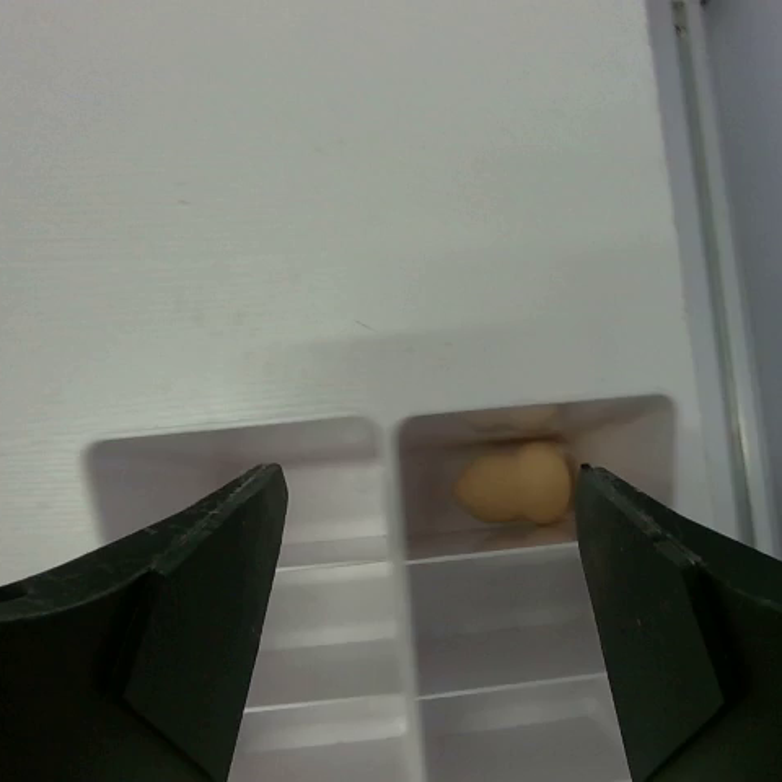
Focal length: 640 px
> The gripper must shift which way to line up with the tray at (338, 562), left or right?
Left.
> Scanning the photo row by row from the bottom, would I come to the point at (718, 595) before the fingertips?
Yes.
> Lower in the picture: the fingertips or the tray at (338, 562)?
The tray at (338, 562).
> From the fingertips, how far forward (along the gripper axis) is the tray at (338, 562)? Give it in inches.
2.3 inches.
